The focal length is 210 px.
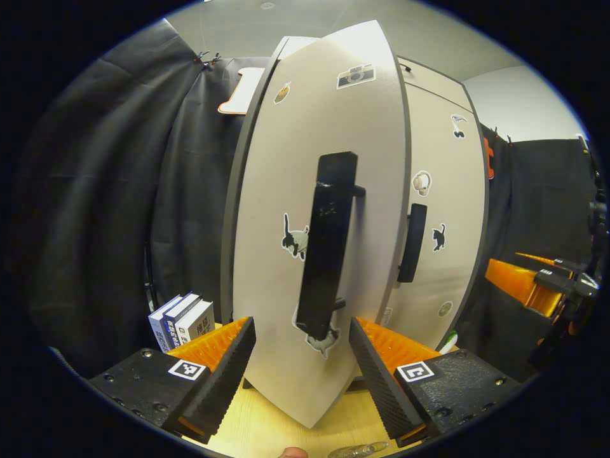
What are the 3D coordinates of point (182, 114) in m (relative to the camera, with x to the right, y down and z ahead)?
(-0.469, -0.503, 0.556)

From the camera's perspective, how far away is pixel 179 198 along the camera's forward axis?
0.612m

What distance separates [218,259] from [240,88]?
74.2cm

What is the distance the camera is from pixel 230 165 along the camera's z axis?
0.637 meters

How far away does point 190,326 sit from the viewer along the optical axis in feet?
1.192

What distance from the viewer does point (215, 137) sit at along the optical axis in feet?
2.009

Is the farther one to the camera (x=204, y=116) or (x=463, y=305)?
(x=204, y=116)

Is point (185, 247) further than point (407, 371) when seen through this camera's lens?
Yes

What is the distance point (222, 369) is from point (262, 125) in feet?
1.064

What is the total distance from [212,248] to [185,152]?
1.348ft

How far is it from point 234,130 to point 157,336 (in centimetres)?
76.6

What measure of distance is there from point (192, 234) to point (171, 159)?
31.9 cm

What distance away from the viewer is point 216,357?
8.0 centimetres

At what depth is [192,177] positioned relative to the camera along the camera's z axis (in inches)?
24.36

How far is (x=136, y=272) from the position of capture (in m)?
0.494

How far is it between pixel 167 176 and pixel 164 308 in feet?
1.604

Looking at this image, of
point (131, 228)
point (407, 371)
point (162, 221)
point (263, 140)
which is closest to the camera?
point (407, 371)

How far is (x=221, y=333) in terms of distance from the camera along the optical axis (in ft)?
0.355

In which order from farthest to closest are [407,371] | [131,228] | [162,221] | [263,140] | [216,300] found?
[216,300], [162,221], [131,228], [263,140], [407,371]

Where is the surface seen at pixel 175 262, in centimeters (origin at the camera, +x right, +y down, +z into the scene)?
(-46.9, 13.5, 62.1)

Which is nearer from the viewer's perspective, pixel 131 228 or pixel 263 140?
pixel 263 140

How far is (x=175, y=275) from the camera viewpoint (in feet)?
2.048

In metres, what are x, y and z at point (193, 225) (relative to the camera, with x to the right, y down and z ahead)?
(-0.392, -0.015, 0.640)
